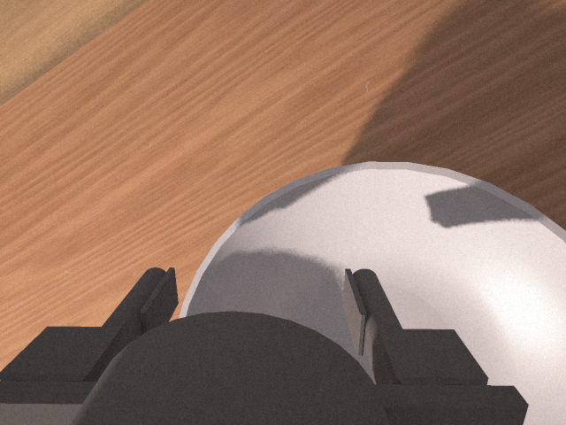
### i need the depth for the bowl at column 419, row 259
0.159 m

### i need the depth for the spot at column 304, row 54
0.195 m

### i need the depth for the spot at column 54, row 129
0.234 m

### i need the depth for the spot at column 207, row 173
0.200 m

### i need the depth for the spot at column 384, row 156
0.176 m

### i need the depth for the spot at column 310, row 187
0.144 m

